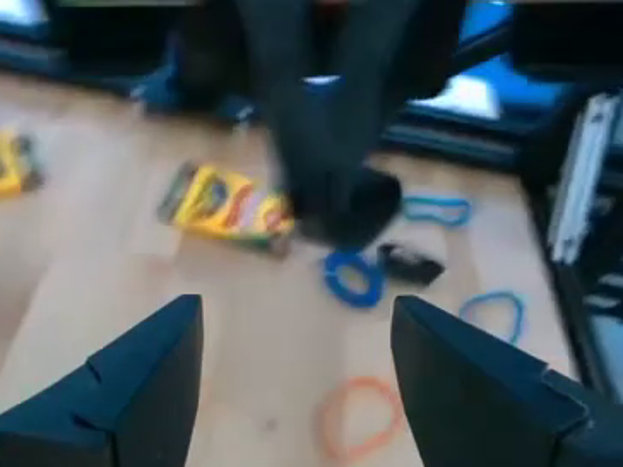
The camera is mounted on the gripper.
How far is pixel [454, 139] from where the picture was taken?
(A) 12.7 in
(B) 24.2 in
(B) 24.2 in

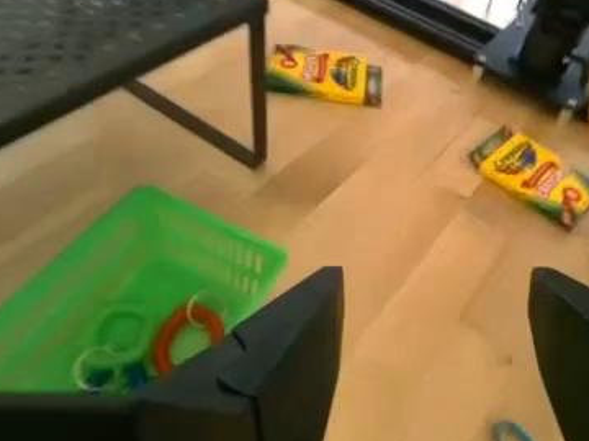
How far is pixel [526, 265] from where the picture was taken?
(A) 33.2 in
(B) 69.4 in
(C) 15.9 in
(C) 15.9 in

